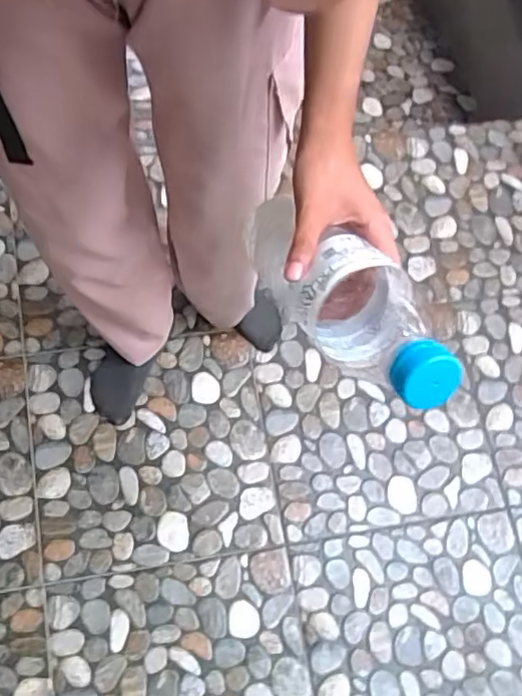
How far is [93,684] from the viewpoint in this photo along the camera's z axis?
84.9 cm

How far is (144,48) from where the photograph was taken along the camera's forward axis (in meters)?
0.52

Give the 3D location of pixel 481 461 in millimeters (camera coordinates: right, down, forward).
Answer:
(393, 209, 1073)

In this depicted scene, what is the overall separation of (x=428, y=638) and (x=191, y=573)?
399 millimetres

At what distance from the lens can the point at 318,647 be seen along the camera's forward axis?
2.998 feet

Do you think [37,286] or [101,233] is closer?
[101,233]

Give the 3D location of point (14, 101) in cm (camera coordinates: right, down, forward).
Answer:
(-21.4, -20.7, 54.5)

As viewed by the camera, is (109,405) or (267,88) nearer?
(267,88)

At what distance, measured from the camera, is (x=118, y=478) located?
0.99 meters

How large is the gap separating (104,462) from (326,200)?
73.0 centimetres

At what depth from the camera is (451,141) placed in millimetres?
1350

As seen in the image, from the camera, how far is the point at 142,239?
84.2 centimetres

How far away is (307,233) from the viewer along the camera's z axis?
1.277ft

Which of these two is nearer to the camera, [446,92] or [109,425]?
[109,425]

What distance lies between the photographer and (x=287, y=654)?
35.46 inches

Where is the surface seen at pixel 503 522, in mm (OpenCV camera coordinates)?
(419, 305, 1024)

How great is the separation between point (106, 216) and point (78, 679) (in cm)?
68.0

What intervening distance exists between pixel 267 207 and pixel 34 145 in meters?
0.26

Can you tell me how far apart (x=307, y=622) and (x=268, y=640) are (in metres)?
0.07

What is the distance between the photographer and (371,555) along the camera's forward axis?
0.98m

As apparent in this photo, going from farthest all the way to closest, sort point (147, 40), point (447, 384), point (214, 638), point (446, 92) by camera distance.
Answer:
point (446, 92) → point (214, 638) → point (147, 40) → point (447, 384)

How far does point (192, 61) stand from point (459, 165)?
0.94 meters

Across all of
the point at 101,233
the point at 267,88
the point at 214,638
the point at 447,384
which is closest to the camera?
the point at 447,384
